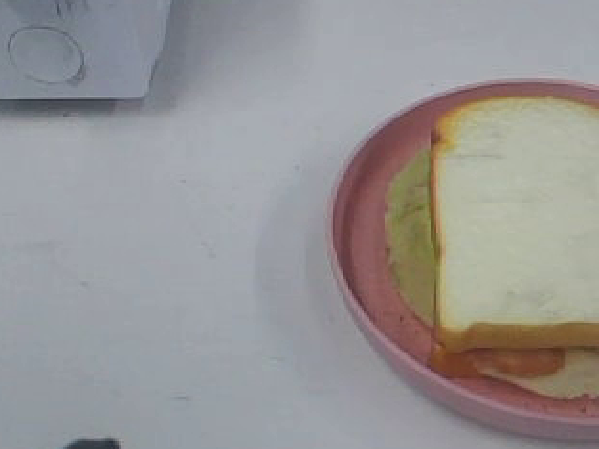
1. How far away from the viewer does the spot at x=39, y=167 sit?
Options: 38.0 inches | 20.2 inches
20.2 inches
2. Who is nearer to the camera, the spot at x=23, y=48 or the sandwich at x=550, y=226?
Options: the sandwich at x=550, y=226 | the spot at x=23, y=48
the sandwich at x=550, y=226
3. Now determine: the spot at x=418, y=67 or the spot at x=444, y=128, which is farther from the camera?
Options: the spot at x=444, y=128 | the spot at x=418, y=67
the spot at x=418, y=67
4. Let me know the depth of the spot at x=540, y=205.
Options: 16.1 inches | 29.1 inches | 52.7 inches
16.1 inches
5. Estimate the distance between the camera and the spot at x=142, y=316.
Options: 9.1 inches | 4.7 inches | 17.5 inches | 2.4 inches
17.5 inches
